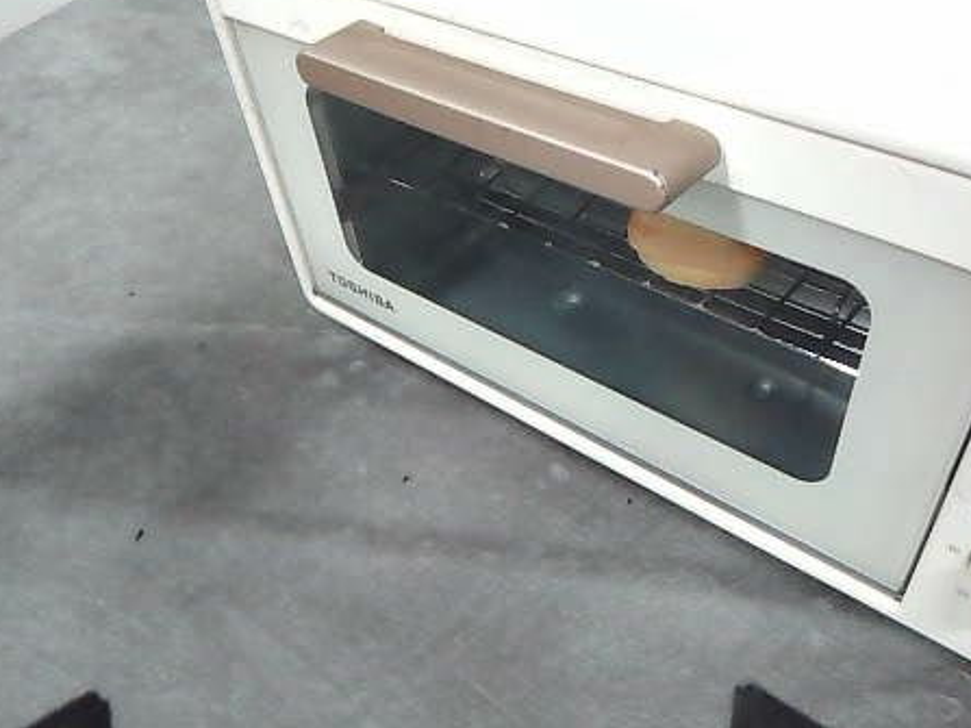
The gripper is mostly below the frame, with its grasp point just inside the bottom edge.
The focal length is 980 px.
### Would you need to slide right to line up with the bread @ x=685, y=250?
Yes

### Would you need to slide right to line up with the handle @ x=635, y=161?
Yes

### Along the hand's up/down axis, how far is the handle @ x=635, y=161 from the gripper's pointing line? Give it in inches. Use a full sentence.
The vertical component of the handle @ x=635, y=161's offset from the gripper axis, in the wrist image, is 2.3 inches up.

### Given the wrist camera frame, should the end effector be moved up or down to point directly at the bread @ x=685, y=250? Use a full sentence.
For pointing at the bread @ x=685, y=250, the required shift in the wrist image is up.

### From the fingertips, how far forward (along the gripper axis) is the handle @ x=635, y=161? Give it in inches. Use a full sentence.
The along-axis distance from the fingertips to the handle @ x=635, y=161 works out to 6.3 inches.

